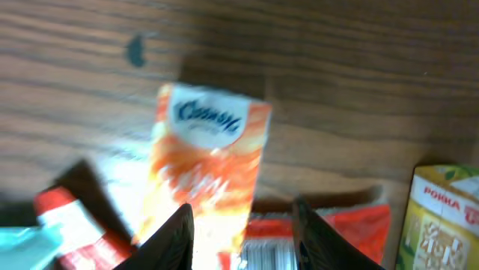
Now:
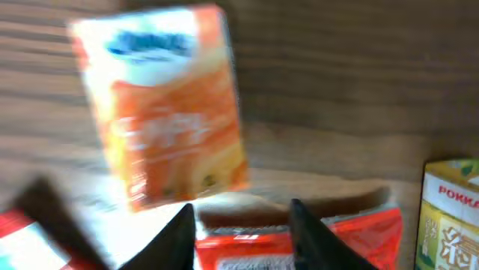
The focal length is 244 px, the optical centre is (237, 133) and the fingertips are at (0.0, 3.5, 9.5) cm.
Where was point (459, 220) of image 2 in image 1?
[439, 217]
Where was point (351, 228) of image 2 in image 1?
[345, 219]
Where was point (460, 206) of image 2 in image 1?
[441, 205]
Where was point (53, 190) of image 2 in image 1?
[91, 171]
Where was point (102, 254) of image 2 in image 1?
[128, 231]
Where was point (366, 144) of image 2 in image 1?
[364, 147]
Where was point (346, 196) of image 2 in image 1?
[342, 191]
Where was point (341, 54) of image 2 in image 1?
[349, 67]
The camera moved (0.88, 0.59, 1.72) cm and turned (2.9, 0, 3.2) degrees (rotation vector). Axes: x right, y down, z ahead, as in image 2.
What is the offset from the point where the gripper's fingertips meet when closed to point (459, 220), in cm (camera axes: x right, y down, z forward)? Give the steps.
Same point in image 1: (439, 217)
Lens distortion: small
With the camera's turn undone = (439, 217) rotated by (-2.9, 0, -3.2) degrees = (447, 219)
Parallax in x = 447 - 459 = -12 px
Pixels from centre = 447 - 237 = 210 px
Depth = (focal length × move right - pixels from centre × move ahead) / parallax = (244 × 0.88 - 210 × 1.72) / (-12) = (214.72 - 361.2) / (-12) = -146.48 / (-12) = 12.2 cm
Right of the camera ≈ 11.3 cm
Down from the camera ≈ 4.4 cm
From the fingertips = (right, down, depth) - fingertips = (11.3, 4.4, 12.2) - (0.0, 3.5, 9.5) = (11.3, 0.9, 2.7) cm
Would the fingertips close on that exact spot? no
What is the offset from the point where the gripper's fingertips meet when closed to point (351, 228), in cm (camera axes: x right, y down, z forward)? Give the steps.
Same point in image 1: (345, 219)
Lens distortion: small
With the camera's turn undone = (345, 219) rotated by (-2.9, 0, -3.2) degrees = (352, 227)
Parallax in x = 352 - 351 = 1 px, too small to triangulate
Depth by eye ≈ 12.5 cm
Right of the camera = (x - centre x) × depth / focal length = (351 - 237) × 12.5 / 244 = 5.8 cm
Down from the camera = (y - centre y) × depth / focal length = (228 - 133) × 12.5 / 244 = 4.9 cm
From the fingertips = (right, down, depth) - fingertips = (5.8, 4.9, 12.5) - (0.0, 3.5, 9.5) = (5.8, 1.4, 3.0) cm
Would the fingertips close on that exact spot? no
